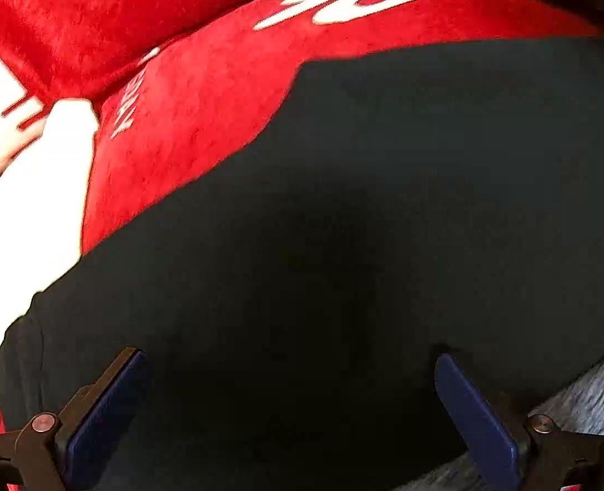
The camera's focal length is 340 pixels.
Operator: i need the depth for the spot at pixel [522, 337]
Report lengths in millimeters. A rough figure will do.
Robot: 90
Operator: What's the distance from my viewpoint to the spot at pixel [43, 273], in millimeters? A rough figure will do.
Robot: 222
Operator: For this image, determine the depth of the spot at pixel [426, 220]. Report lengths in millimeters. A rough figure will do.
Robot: 110
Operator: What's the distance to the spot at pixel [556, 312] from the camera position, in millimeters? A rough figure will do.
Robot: 88
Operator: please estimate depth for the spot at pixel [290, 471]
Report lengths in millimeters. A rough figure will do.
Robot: 97
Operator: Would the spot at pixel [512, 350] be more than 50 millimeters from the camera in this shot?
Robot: Yes.
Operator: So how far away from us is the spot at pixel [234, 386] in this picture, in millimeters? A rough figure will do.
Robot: 110
